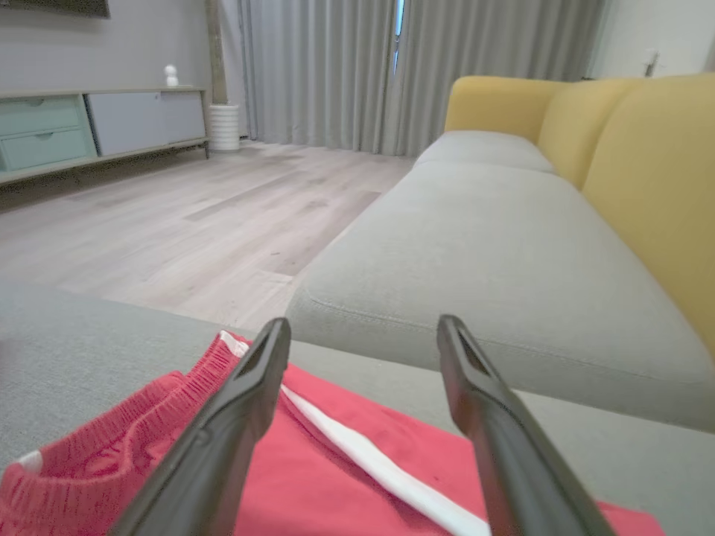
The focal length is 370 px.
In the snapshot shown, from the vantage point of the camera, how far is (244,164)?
2796 millimetres

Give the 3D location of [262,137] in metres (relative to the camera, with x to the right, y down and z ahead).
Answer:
(-0.952, -1.305, 3.798)

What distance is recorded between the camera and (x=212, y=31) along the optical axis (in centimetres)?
289.3

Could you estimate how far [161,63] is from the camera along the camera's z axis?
107.21 inches

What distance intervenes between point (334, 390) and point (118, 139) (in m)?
2.435

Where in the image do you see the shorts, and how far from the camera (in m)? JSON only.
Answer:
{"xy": [327, 485], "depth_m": 0.186}

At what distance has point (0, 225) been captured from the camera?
5.034 feet

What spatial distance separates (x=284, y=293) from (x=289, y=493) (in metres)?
0.982

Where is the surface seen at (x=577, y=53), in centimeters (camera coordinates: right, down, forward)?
(164.5, -160.6, 281.8)

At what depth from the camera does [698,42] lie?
4.211ft

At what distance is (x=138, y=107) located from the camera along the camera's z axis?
221.4 cm

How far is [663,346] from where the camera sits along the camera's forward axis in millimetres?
421

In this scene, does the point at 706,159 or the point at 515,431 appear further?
the point at 706,159

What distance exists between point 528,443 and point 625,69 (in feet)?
8.520

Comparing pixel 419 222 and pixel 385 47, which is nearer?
pixel 419 222

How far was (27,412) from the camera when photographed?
9.47 inches

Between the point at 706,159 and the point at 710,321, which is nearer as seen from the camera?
the point at 710,321

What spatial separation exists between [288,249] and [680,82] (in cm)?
123.5
